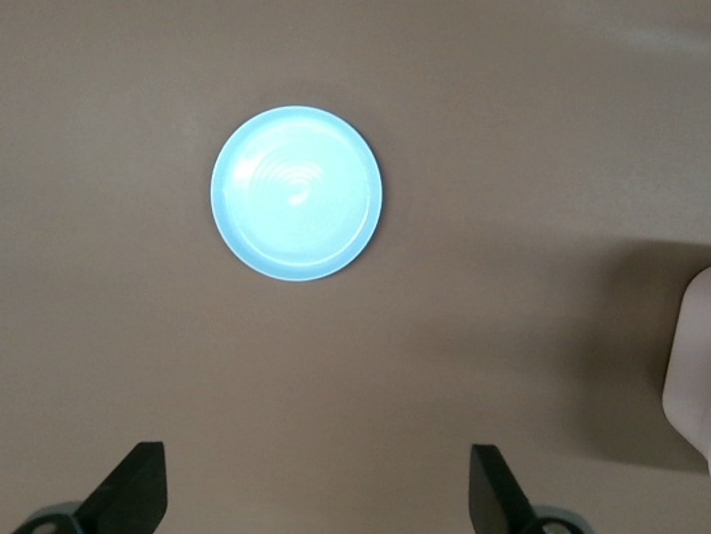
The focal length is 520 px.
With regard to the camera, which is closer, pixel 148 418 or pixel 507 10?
pixel 507 10

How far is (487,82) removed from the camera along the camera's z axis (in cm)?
55.0

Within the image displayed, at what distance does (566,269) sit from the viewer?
0.569 m

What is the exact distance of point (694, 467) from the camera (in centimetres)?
58.8

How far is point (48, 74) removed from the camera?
0.572m

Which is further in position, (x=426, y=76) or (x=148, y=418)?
(x=148, y=418)

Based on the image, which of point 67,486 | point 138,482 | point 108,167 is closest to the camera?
point 138,482

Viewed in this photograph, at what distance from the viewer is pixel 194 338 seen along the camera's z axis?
0.599 meters

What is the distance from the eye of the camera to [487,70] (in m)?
0.549

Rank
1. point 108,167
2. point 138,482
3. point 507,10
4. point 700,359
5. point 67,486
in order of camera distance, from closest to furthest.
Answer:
point 138,482 → point 700,359 → point 507,10 → point 108,167 → point 67,486

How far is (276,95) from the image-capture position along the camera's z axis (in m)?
0.563

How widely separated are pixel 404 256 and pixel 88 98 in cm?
39.4

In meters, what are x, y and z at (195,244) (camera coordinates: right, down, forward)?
(-0.182, -0.025, 0.586)

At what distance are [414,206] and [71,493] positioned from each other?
1.803 ft

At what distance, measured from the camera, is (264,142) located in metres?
0.563

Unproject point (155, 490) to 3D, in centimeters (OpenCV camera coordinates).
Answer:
(-5.6, 6.3, 14.2)

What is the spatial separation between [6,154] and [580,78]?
64.1 centimetres

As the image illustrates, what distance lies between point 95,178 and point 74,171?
0.026 metres

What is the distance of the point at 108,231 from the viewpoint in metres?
0.589

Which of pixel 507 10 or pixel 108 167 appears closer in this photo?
pixel 507 10

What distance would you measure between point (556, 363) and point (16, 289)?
63.5cm

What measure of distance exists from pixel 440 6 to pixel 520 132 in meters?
0.156

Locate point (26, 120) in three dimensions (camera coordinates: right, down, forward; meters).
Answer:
(-0.373, -0.165, 0.579)
